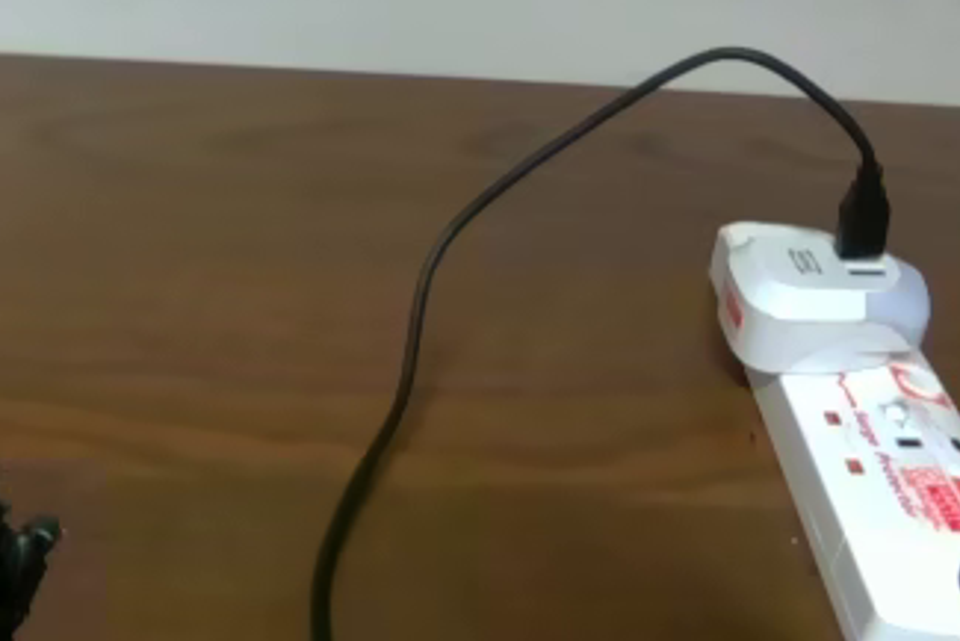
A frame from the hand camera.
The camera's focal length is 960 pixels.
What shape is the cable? The cable is long and thin, bending in a curved arc.
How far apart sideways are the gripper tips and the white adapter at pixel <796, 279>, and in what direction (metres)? 0.112 m right
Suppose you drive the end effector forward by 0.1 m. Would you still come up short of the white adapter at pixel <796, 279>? yep
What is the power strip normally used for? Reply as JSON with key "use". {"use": "supplying electricity to several plugged-in devices"}
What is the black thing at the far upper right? It is the plug on the end of a cable.
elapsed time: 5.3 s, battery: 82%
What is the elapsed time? 5.3 s
